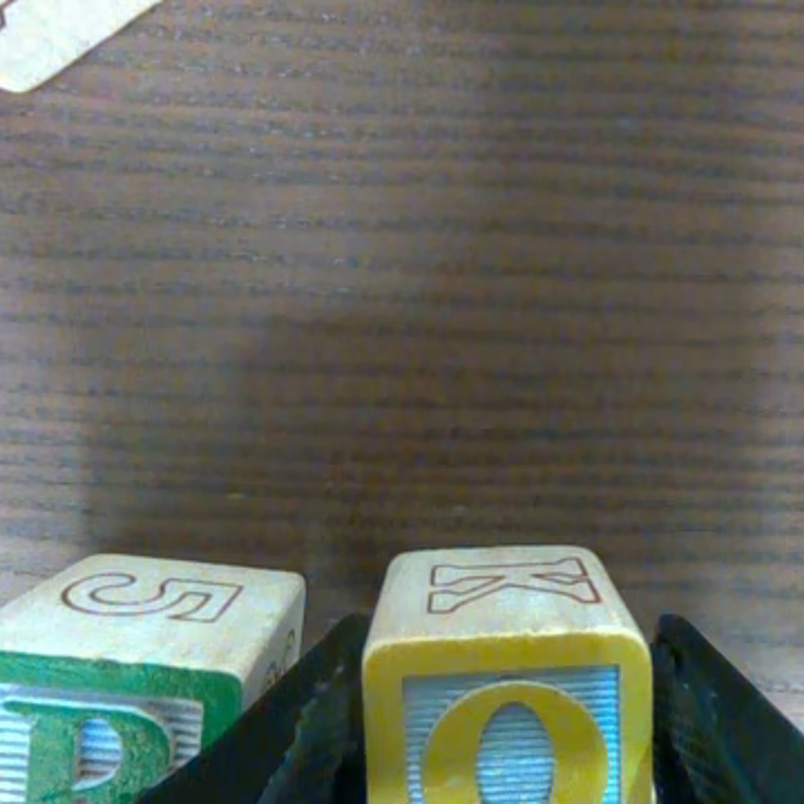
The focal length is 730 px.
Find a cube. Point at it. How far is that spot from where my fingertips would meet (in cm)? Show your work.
Where the fingertips would meet: at (498, 659), depth ≈ 9.5 cm
Cube: at (508, 688), depth ≈ 7.3 cm
Ahead = object depth - fingertip depth = 7.3 - 9.5 = -2.2 cm
Right of the fingertips ≈ 0.1 cm
Down from the fingertips ≈ -0.5 cm
Total distance = sqrt(ahead^2 + right^2 + down^2) = sqrt((-2.2)^2 + 0.1^2 + (-0.5)^2) = 2.3 cm
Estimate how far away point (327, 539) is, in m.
0.10
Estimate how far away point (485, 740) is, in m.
0.07
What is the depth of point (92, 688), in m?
0.07
